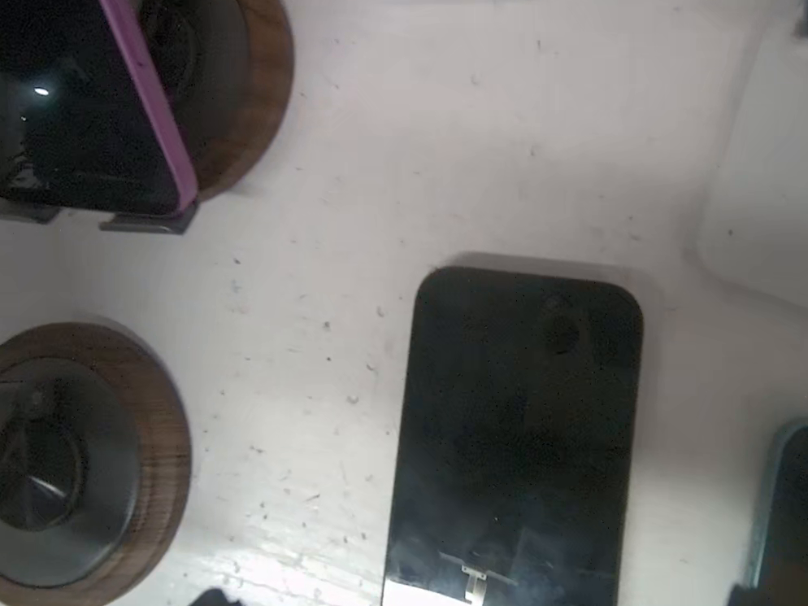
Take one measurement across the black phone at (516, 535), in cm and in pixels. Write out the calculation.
True span ≈ 7.3 cm
Edge pixels: (390, 522), (622, 547)
Apparent span = √((622 - 390)² + (547 - 522)²) = 233 px
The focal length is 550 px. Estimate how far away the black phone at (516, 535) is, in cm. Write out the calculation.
Distance from the camera = focal length × true span / apparent span = 550 × 7.3 / 233 = 17.2 cm
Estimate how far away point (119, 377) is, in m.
0.189
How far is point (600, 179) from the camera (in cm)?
18.0
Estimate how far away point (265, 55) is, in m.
0.190
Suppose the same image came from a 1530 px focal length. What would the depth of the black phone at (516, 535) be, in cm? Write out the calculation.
Distance from the camera = focal length × true span / apparent span = 1530 × 7.3 / 233 = 47.9 cm
